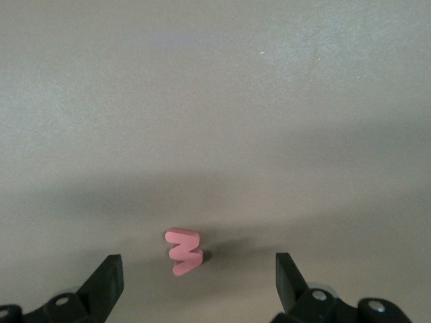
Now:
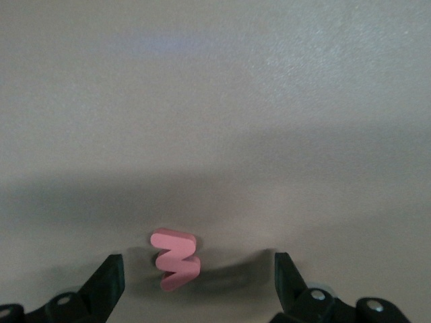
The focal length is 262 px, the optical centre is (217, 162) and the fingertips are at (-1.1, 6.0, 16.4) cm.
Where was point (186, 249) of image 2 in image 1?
[192, 244]
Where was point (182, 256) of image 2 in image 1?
[189, 249]
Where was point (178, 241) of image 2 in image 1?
[185, 237]
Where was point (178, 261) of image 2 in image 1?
[185, 252]
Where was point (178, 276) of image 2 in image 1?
[187, 264]
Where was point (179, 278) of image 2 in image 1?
[187, 265]
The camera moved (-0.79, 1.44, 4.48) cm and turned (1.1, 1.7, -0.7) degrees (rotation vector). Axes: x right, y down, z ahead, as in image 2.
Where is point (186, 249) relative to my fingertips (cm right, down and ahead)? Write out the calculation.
In image 1: (192, 244)
Lens distortion: small
Without the rotation = (192, 244) rotated by (-1.1, -1.7, 0.7) degrees = (183, 249)
Shift in x = 183 - 186 = -3 px, too small to triangulate
Depth: about 14.6 cm
Right of the camera = (x - centre x) * depth / focal length = (186 - 217) * 14.6 / 262 = -1.7 cm
Down from the camera = (y - centre y) * depth / focal length = (249 - 162) * 14.6 / 262 = 4.8 cm
From the fingertips = (right, down, depth) - fingertips = (-1.7, 4.8, 14.6) - (-1.1, 6.0, 16.4) = (-0.6, -1.2, -1.8) cm
Between the fingers? maybe
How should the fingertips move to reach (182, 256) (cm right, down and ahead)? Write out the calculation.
In image 1: (189, 249)
Lens distortion: small
Without the rotation = (189, 249) rotated by (-1.1, -1.7, 0.7) degrees = (180, 255)
Shift in x = 180 - 182 = -2 px, too small to triangulate
Depth: about 14.6 cm
Right of the camera = (x - centre x) * depth / focal length = (182 - 217) * 14.6 / 262 = -2.0 cm
Down from the camera = (y - centre y) * depth / focal length = (256 - 162) * 14.6 / 262 = 5.2 cm
From the fingertips = (right, down, depth) - fingertips = (-2.0, 5.2, 14.6) - (-1.1, 6.0, 16.4) = (-0.9, -0.8, -1.8) cm
Between the fingers? yes
